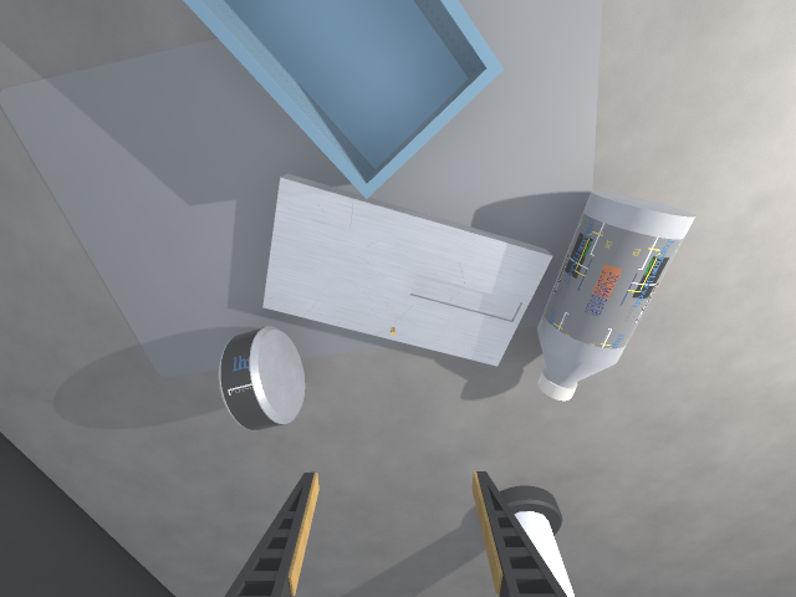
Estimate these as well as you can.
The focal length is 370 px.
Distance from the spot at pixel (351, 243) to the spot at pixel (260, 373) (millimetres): 123
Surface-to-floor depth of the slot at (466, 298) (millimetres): 4
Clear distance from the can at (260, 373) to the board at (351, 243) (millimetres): 15
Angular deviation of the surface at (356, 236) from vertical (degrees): 90
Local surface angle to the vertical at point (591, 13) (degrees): 90
